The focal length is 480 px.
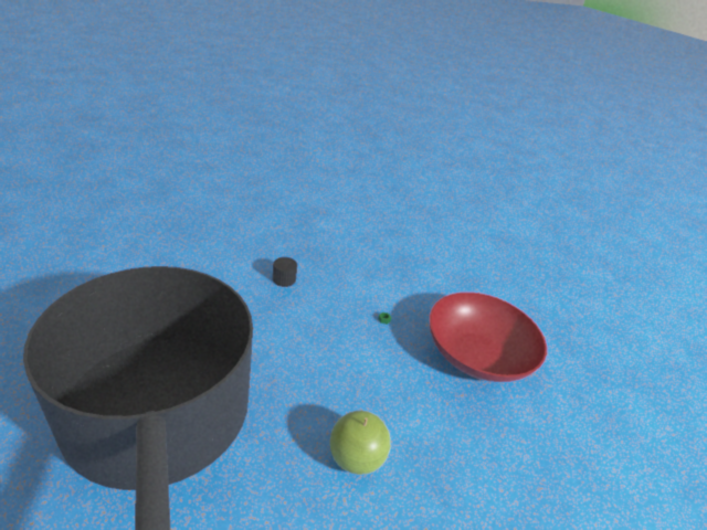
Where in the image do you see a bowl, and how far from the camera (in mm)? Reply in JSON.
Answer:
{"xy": [487, 337], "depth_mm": 687}

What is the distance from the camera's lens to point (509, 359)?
65.7cm

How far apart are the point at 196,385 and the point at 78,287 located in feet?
0.537

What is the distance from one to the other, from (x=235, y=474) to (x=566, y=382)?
0.438 meters

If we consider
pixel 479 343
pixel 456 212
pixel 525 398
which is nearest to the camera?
pixel 525 398

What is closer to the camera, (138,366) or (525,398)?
(138,366)

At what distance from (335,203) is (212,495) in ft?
1.953

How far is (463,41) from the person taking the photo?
2.454 meters

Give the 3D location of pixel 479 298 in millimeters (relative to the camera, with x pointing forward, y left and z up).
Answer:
(704, -185, -49)

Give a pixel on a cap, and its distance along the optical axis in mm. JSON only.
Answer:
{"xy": [284, 272], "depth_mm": 700}

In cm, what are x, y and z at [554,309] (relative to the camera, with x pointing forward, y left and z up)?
(76.8, -32.0, -7.1)

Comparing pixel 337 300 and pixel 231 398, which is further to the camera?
pixel 337 300

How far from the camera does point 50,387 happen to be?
18.64 inches

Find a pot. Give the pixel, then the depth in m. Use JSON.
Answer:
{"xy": [140, 369], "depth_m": 0.557}

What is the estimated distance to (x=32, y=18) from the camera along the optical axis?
166.0 centimetres

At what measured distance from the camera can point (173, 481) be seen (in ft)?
1.512

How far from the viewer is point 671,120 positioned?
1.798 meters

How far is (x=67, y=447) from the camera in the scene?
0.428 metres

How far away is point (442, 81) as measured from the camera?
5.836 feet

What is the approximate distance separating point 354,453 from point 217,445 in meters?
0.135
